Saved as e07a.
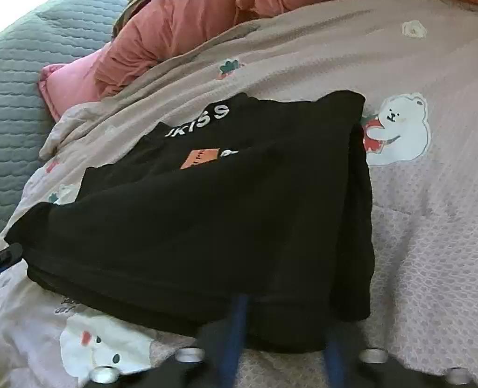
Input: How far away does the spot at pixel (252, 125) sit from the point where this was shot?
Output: About 28.1 centimeters
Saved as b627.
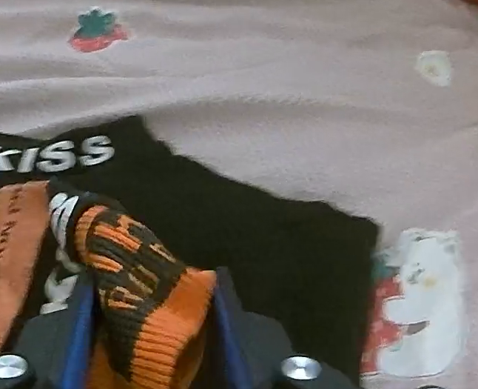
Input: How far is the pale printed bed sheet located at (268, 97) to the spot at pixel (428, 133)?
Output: About 11.7 centimeters
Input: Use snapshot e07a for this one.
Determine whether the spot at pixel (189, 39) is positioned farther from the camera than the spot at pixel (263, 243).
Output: Yep
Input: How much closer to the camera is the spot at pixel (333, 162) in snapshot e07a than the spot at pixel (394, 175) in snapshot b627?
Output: 11.0 centimeters
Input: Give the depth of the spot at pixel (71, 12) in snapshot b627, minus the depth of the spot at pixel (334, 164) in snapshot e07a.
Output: 19.7 centimeters
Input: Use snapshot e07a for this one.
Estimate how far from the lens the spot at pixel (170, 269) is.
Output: About 16.3 centimeters
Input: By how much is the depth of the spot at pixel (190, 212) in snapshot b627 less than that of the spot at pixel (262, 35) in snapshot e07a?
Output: 21.2 centimeters
